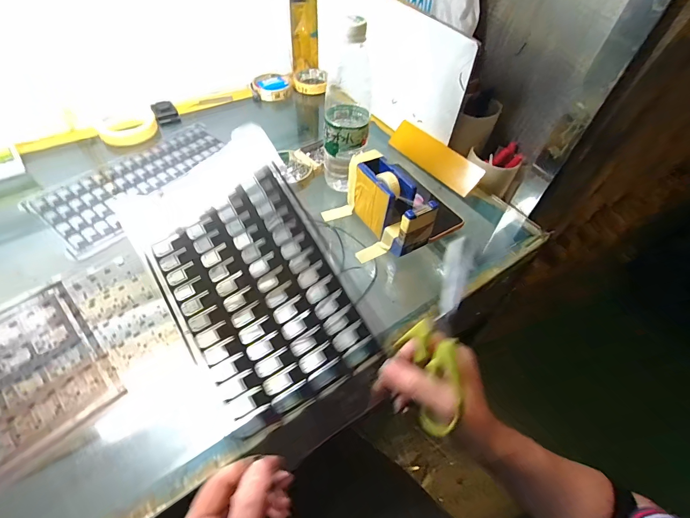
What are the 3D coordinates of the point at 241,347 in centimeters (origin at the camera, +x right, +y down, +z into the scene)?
(-9.3, 7.9, 30.4)

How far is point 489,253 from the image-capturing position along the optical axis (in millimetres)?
595

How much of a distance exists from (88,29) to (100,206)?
1.354 feet

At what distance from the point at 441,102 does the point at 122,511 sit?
63.1 centimetres

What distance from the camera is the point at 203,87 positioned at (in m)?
0.787

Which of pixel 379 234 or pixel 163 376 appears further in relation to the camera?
pixel 379 234

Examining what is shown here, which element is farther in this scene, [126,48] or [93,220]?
[126,48]

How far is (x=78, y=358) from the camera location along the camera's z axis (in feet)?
1.144

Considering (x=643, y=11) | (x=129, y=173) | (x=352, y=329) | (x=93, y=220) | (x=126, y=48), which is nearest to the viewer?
(x=352, y=329)

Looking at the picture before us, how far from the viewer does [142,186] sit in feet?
1.715

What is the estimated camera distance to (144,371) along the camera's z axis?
1.121 feet

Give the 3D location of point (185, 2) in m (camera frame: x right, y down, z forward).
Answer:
(-0.324, -0.519, 0.688)

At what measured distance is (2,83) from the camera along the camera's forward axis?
60.2 centimetres

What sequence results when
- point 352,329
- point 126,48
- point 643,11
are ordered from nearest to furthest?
point 352,329
point 643,11
point 126,48

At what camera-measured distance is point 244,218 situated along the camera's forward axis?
340 mm

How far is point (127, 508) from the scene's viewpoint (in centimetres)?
27.7

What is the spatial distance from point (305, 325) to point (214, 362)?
0.084 m

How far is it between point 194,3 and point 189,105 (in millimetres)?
199

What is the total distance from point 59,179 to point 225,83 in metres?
0.403

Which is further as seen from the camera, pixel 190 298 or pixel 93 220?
pixel 93 220

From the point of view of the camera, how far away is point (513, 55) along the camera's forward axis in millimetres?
572

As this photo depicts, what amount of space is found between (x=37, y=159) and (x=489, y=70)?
826 millimetres

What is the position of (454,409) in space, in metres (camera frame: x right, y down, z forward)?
(0.087, 0.120, 0.271)
